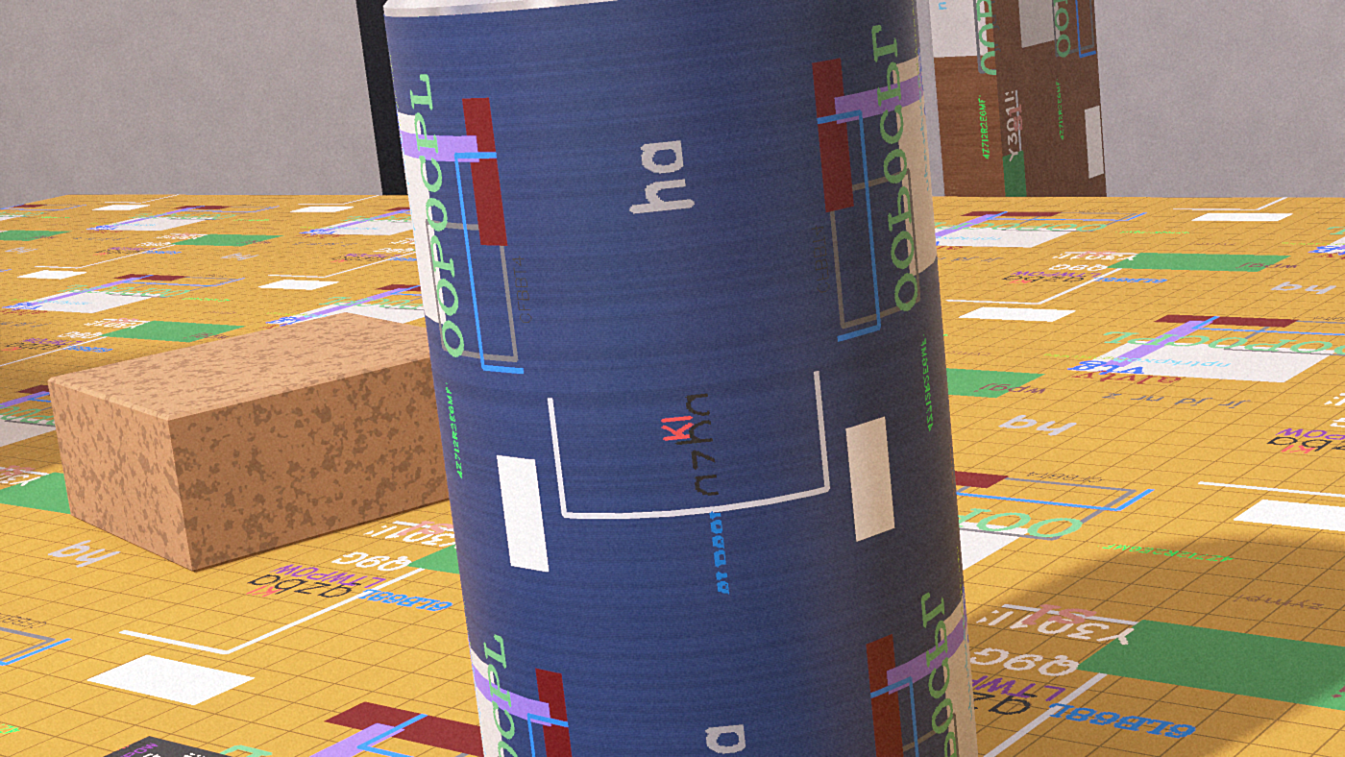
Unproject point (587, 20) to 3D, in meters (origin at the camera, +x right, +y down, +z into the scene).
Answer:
(-0.009, -0.040, 0.241)

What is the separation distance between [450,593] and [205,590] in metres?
0.055

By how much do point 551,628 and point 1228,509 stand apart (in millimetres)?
201

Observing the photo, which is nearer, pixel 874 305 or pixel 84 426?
pixel 874 305

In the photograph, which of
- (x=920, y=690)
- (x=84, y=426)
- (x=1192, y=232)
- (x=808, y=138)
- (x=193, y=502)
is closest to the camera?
(x=808, y=138)

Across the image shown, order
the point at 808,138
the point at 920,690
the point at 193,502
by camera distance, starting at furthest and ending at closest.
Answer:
1. the point at 193,502
2. the point at 920,690
3. the point at 808,138

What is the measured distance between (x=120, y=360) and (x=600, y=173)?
0.486 m

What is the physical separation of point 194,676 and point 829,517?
174 mm

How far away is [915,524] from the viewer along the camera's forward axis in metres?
0.266

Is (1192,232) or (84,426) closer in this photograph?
(84,426)

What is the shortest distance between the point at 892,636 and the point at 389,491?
0.766 ft

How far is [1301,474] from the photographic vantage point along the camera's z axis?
17.28 inches

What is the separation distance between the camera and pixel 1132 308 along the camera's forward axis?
0.611m

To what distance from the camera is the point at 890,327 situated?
259mm

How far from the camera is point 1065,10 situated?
2.002 meters

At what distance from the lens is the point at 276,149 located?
145.64 inches

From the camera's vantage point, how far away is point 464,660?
1.259ft

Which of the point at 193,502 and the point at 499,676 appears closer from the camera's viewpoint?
the point at 499,676

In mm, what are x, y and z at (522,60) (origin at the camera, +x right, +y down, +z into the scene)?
(-17, -36, 244)

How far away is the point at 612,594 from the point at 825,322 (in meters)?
0.041

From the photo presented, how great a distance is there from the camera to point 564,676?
263 mm

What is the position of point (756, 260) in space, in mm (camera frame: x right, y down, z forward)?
(10, -13, 247)

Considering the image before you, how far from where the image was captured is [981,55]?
191.6 cm
